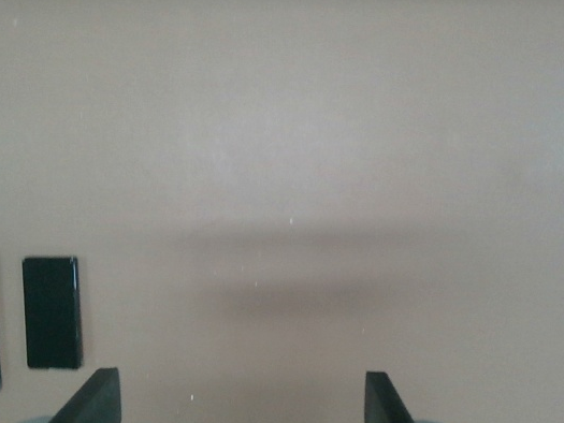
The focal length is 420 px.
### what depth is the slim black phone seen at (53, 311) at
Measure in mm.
The distance from the camera to the slim black phone seen at (53, 311) is 552 millimeters.

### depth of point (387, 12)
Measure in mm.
The distance between the lens and point (387, 12) is 539 millimeters.

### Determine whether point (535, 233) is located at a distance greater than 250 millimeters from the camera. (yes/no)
yes

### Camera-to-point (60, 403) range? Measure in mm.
Along the camera's viewing axis, point (60, 403) is 569 millimeters out.

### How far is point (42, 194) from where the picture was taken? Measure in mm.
The camera is separated from point (42, 194) by 548 millimeters.

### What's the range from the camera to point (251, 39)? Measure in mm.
The distance between the camera and point (251, 39) comes out to 539 millimeters.

